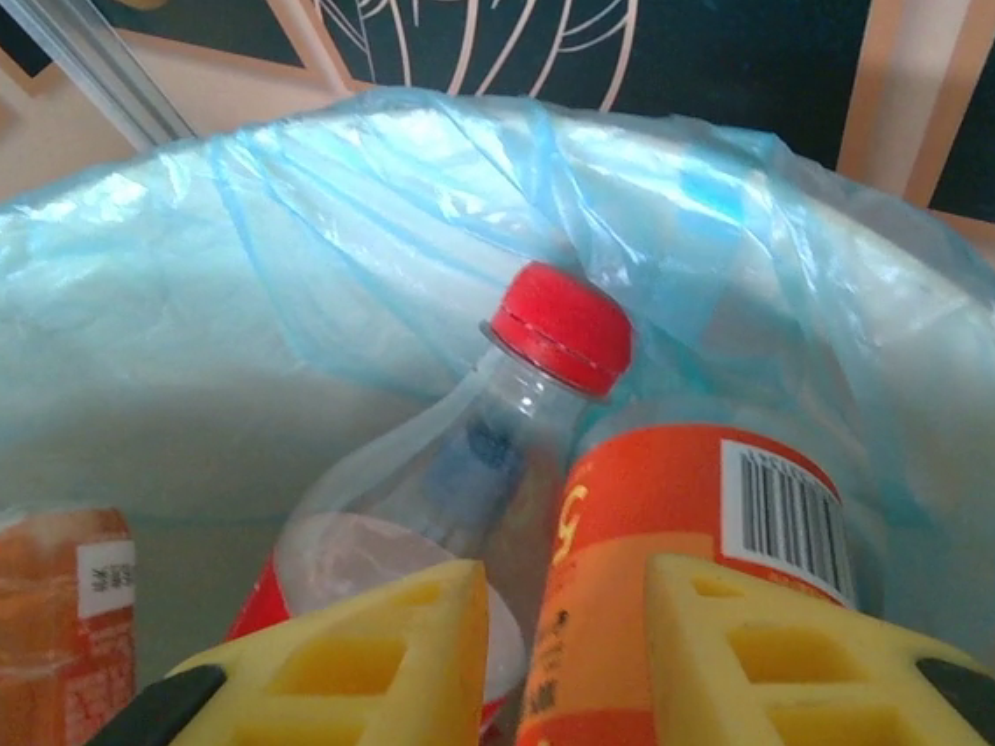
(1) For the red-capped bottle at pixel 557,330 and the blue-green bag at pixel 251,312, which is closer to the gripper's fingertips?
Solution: The red-capped bottle
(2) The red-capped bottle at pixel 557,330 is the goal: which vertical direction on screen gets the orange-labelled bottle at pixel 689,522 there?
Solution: Up
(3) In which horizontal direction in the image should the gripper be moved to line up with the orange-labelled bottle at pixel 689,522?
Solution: Right
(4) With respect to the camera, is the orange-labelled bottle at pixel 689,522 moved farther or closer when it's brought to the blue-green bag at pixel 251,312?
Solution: Farther
